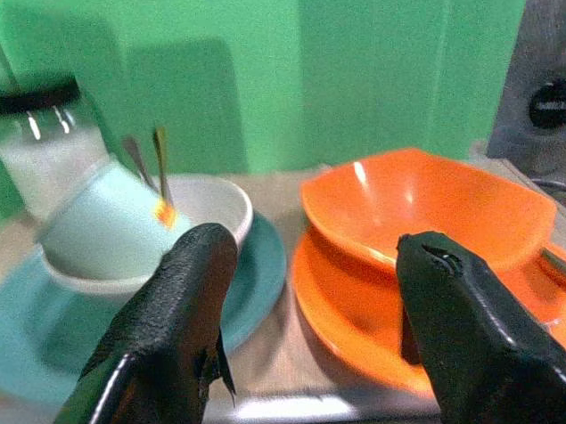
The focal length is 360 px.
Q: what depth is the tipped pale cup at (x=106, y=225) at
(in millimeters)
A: About 242 millimeters from the camera.
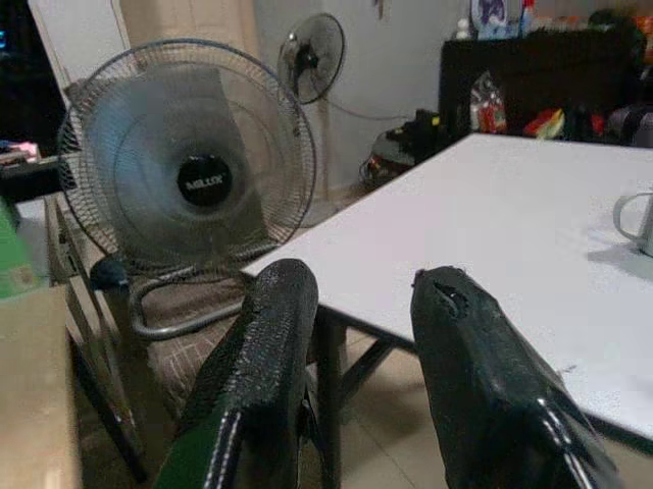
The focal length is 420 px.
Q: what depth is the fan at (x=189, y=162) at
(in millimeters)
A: About 731 millimeters from the camera.
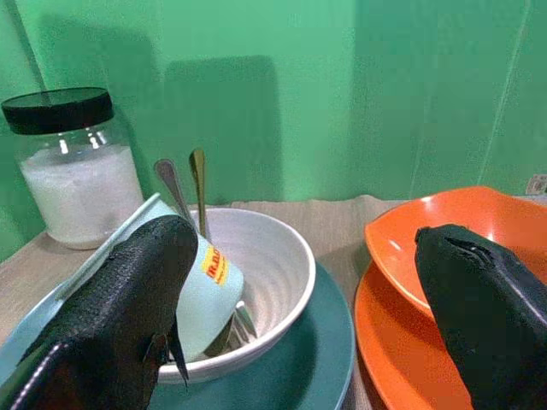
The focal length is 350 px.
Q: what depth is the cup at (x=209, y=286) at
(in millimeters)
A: About 203 millimeters from the camera.
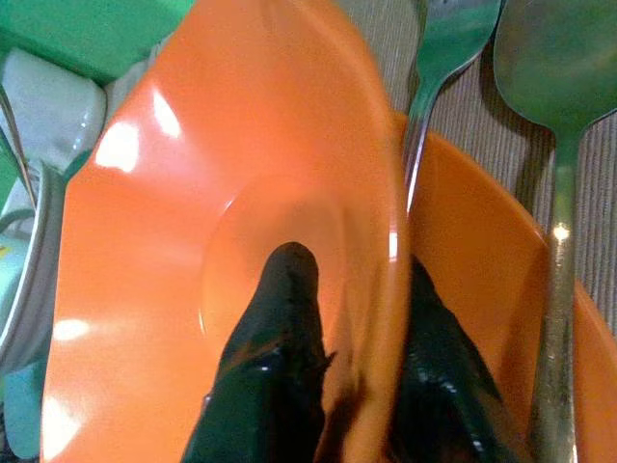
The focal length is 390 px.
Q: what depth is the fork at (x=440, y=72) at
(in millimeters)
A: About 122 millimeters from the camera.
